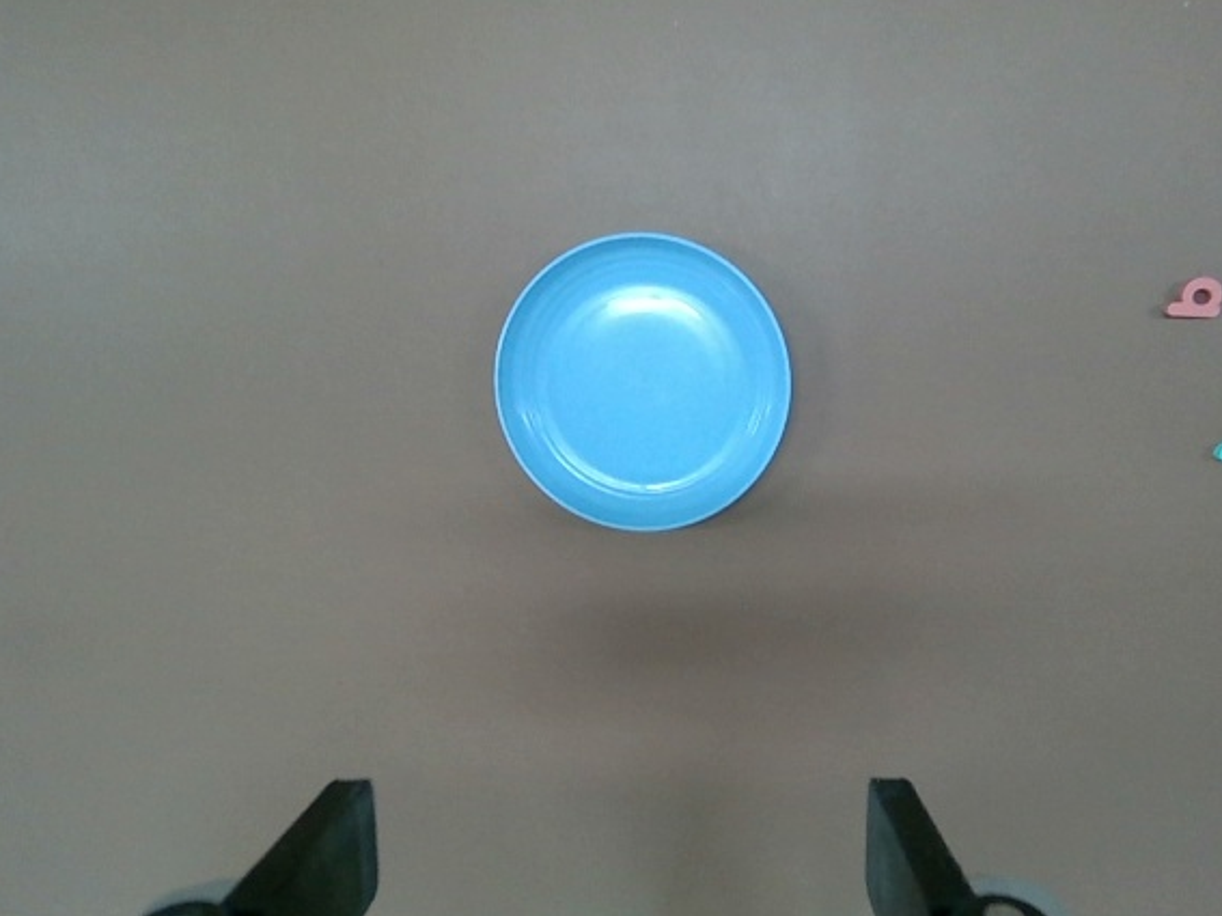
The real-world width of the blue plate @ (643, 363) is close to 19.6 centimetres.
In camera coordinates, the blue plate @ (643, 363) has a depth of 56.8 centimetres.
